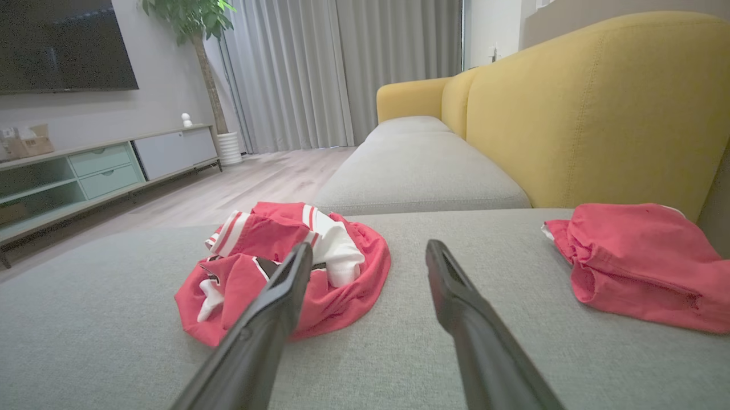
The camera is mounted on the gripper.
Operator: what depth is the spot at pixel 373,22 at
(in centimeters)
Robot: 310.4 cm
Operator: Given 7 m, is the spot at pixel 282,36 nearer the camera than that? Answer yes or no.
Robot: yes
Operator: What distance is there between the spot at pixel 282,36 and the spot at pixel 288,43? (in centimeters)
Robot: 10.8 cm
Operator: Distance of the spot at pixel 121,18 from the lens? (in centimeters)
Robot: 220.1 cm
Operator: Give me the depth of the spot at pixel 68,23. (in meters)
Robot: 1.751 m
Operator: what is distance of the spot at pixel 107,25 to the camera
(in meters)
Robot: 2.020 m
